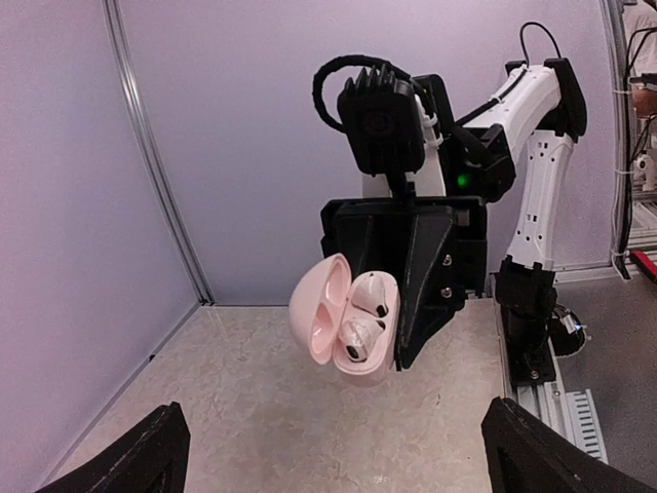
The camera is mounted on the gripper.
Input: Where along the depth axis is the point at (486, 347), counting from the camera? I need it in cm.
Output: 54.0
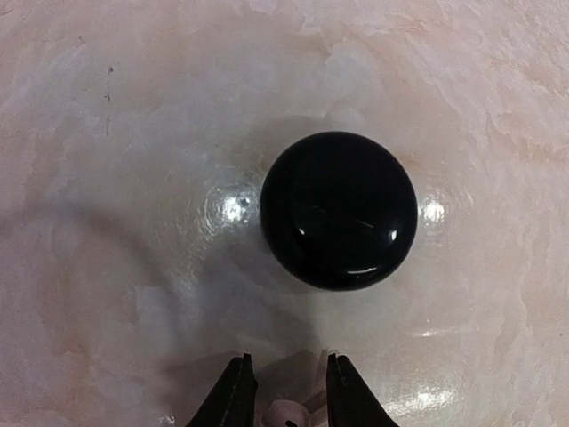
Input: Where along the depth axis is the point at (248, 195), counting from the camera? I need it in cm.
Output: 10.4
